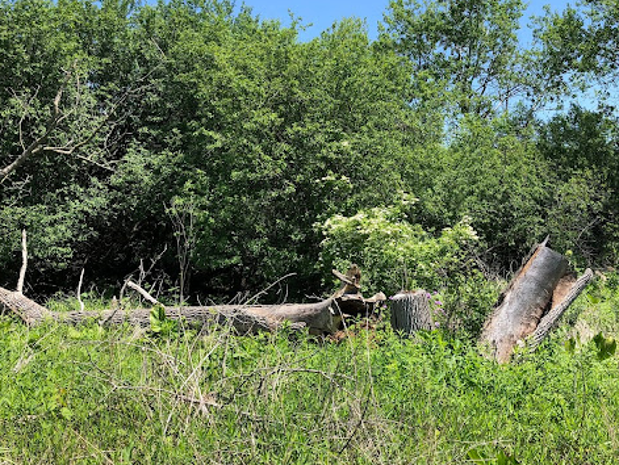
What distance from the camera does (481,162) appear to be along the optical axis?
13.9 meters

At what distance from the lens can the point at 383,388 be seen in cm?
391

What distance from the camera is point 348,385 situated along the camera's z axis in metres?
3.53

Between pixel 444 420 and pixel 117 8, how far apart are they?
13989 millimetres

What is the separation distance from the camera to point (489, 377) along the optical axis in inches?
164

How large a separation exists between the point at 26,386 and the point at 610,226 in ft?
46.1

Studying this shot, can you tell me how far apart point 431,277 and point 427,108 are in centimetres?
721

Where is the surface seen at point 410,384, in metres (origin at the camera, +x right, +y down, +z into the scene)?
(0.72, 1.07, 3.97)

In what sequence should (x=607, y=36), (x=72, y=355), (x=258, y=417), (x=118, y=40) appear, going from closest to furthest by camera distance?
(x=258, y=417)
(x=72, y=355)
(x=118, y=40)
(x=607, y=36)

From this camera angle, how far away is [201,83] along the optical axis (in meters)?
12.9

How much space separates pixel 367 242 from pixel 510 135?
30.6 feet

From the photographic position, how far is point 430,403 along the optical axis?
3.68 m

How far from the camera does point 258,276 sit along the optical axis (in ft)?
41.9

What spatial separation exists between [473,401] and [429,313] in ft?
5.99

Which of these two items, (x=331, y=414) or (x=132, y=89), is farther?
(x=132, y=89)

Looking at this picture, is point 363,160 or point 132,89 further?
point 132,89

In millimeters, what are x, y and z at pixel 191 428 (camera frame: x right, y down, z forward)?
(-628, 1050, 3121)

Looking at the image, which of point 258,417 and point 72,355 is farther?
point 72,355

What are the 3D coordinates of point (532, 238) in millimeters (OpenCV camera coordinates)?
(5477, 148, 13411)

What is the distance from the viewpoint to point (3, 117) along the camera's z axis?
38.9 ft

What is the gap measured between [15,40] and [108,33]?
235 cm

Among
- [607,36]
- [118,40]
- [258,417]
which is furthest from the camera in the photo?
[607,36]

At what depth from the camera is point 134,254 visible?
14.5 m
